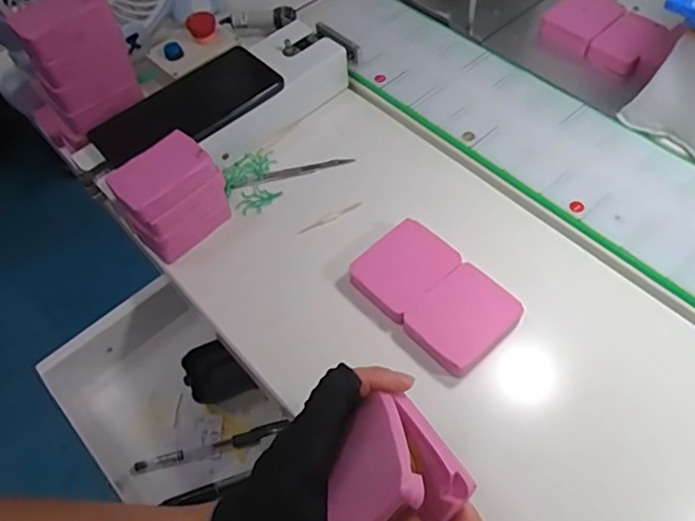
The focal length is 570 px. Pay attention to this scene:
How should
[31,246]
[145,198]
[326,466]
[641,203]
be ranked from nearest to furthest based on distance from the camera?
1. [326,466]
2. [145,198]
3. [641,203]
4. [31,246]

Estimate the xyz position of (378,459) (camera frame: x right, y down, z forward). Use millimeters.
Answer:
(16, 99, 283)

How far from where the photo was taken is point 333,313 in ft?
1.43

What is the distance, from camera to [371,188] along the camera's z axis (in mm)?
497

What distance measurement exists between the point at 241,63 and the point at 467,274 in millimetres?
284

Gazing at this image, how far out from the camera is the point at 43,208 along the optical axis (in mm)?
1541

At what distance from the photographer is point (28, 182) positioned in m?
1.53

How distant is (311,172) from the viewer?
0.52 metres

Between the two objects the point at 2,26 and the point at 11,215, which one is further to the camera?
the point at 11,215

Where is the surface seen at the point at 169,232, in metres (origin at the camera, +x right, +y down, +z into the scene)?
(-0.138, -0.021, 0.443)

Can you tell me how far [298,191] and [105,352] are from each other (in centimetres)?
22.6

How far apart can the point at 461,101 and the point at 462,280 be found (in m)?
0.20

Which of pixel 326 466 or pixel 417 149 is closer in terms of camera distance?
pixel 326 466

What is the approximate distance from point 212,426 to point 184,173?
0.23m

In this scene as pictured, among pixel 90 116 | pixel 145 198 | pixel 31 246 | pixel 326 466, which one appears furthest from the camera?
pixel 31 246

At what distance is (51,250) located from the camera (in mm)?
1518

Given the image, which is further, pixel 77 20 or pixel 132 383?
pixel 132 383

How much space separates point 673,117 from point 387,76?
0.26m

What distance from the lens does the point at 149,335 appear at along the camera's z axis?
1.769 ft

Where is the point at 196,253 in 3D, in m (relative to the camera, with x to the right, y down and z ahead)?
(-0.126, -0.006, 0.476)

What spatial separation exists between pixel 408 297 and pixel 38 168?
141.1 centimetres

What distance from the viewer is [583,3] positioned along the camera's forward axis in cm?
58.9

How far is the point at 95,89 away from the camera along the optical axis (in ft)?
1.60
